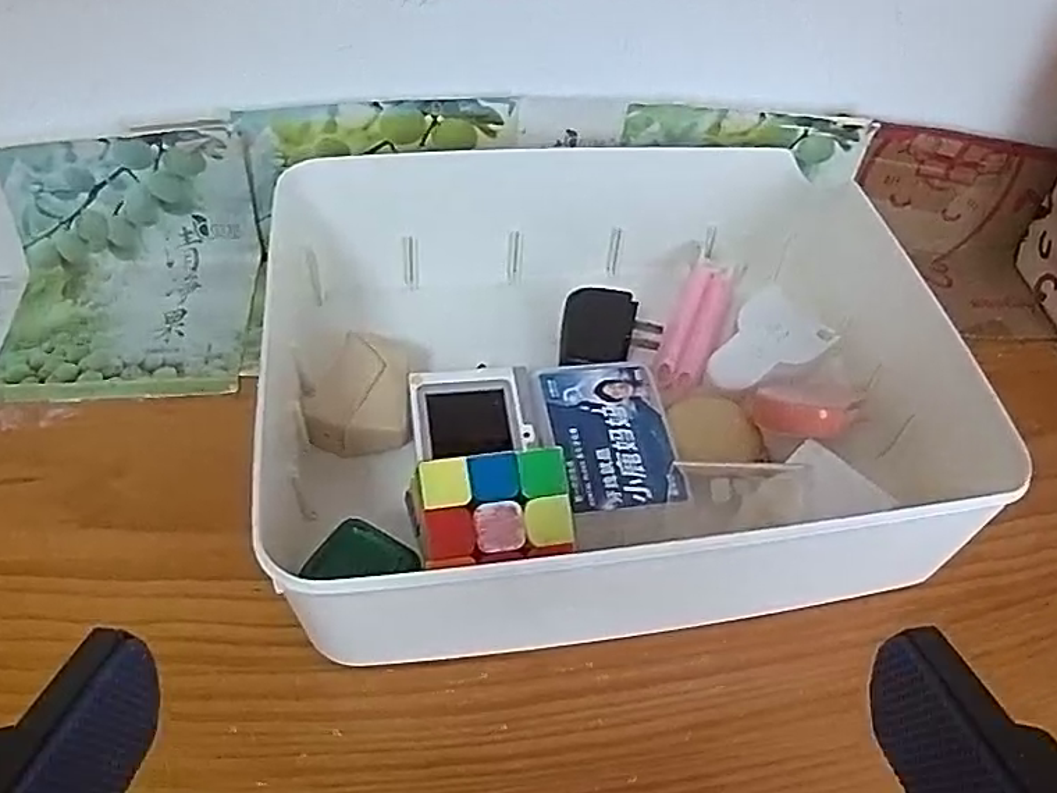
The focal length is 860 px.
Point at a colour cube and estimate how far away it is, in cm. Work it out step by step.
Location: (491, 505)
Opposite edges: (413, 515), (568, 498)
Span in pixels = √((568 - 413)² + (515 - 498)²) = 156 px
Physical span ≈ 5.6 cm
Distance = focal length × physical span / span in pixels = 860 × 5.6 / 156 = 30.9 cm
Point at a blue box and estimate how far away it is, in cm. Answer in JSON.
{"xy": [608, 423], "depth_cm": 38.0}
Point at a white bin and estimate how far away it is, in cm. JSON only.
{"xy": [452, 255], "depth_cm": 47.2}
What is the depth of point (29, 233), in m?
0.459
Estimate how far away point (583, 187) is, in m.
0.450
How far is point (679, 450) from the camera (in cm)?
39.7
